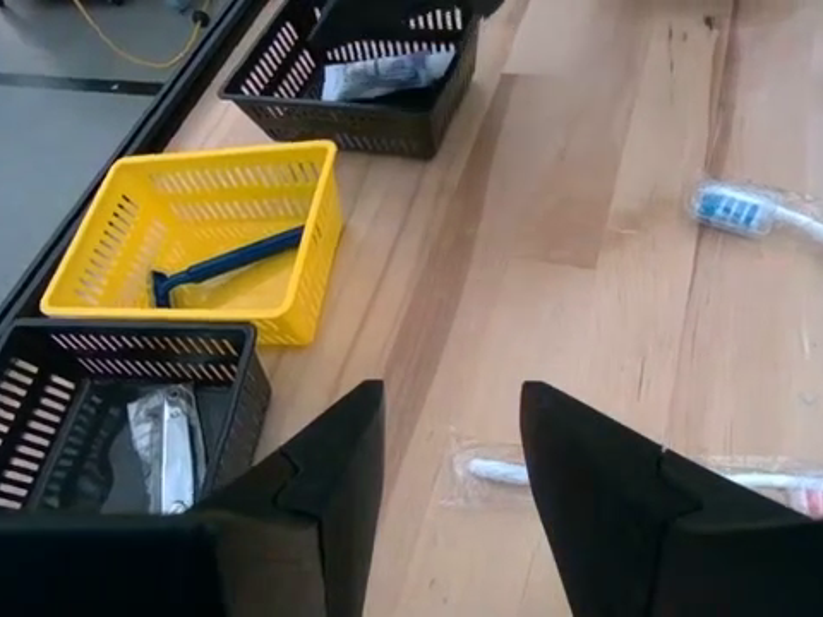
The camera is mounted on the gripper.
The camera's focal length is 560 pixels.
the wrapped toothbrush seen at (779, 482) lateral offset from jaws: right 13.9 cm
depth reading for the wrapped toothbrush seen at (779, 482): 22.0 cm
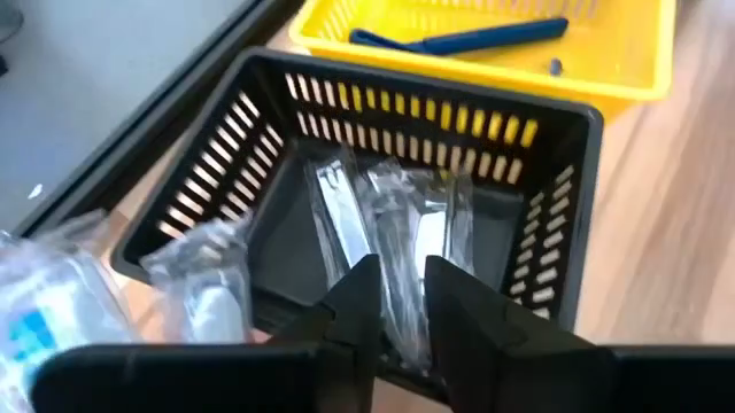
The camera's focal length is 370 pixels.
the black bin seen at (562, 207) lateral offset from jaws: right 5.7 cm
depth reading for the black bin seen at (562, 207): 13.1 cm
